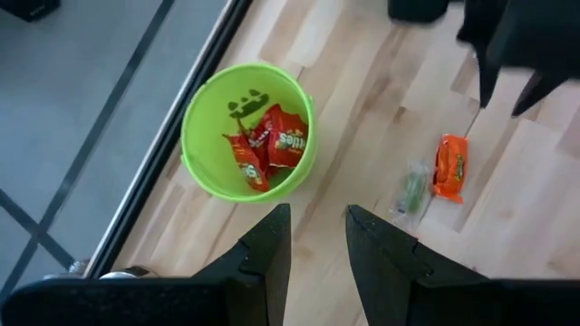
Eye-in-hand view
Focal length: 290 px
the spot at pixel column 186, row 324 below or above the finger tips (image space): Below
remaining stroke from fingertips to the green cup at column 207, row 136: 25 centimetres
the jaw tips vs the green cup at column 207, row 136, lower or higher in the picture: Lower
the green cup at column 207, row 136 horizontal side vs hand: Left
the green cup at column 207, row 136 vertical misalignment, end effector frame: 3 centimetres down
